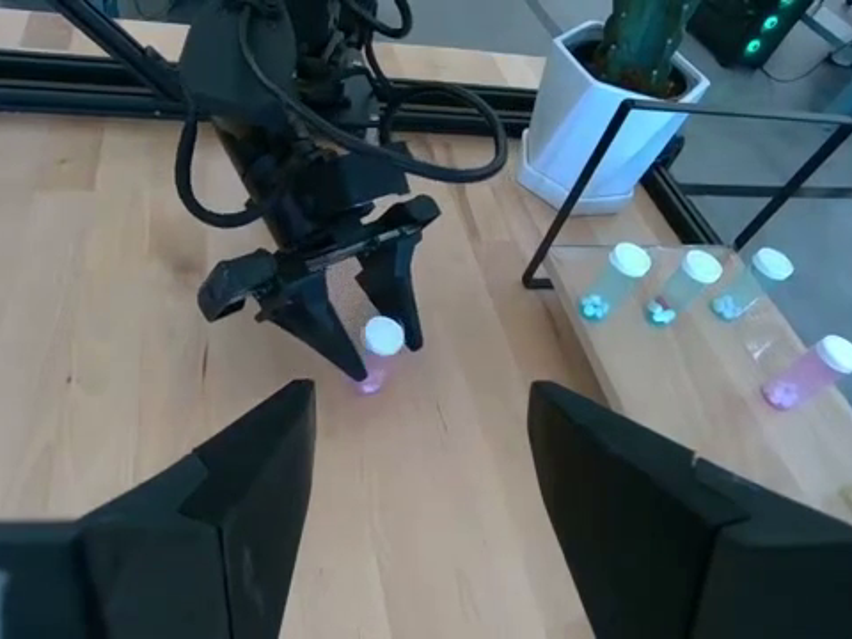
| the bottle at x=378, y=348 axial distance ahead of gripper | 0.244m |
